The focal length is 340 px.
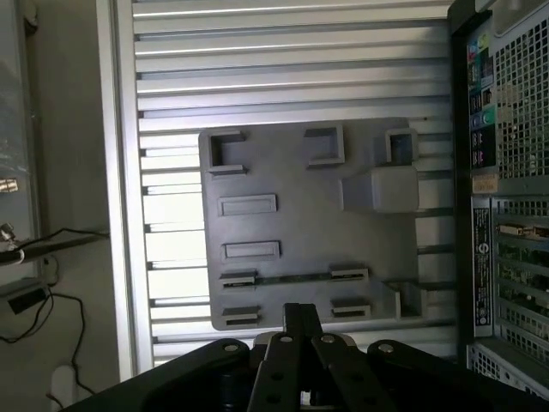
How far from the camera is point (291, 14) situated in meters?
0.352

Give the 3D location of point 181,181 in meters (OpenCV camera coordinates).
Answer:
(-0.097, -0.030, 0.355)

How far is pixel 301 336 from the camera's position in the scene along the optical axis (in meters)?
0.110

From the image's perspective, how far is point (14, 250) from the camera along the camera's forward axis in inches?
16.69

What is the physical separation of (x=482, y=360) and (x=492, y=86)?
25.9 cm

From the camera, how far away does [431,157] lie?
0.353 m

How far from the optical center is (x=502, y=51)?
11.18 inches

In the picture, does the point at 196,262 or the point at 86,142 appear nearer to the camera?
the point at 196,262

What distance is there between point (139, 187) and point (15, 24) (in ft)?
3.871

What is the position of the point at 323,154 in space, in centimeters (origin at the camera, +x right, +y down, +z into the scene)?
(5.1, -5.6, 34.5)

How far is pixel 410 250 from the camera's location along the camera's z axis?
1.146ft

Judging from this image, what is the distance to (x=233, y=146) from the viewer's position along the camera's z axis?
1.138ft

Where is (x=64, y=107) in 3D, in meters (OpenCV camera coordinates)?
(-0.735, -0.359, 1.174)

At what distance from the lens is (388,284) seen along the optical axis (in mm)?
342

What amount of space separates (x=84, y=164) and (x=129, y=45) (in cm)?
97.0

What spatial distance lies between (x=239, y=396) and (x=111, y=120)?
0.335 metres

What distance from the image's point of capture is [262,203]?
33.9cm

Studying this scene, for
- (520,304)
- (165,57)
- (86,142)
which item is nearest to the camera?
(520,304)

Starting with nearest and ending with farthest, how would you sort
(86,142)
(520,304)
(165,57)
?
1. (520,304)
2. (165,57)
3. (86,142)

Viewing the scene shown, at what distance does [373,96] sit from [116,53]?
0.902ft

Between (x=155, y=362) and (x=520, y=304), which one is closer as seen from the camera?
(x=520, y=304)

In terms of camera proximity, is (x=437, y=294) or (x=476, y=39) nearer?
(x=476, y=39)

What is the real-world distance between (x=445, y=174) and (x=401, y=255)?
9.7 centimetres
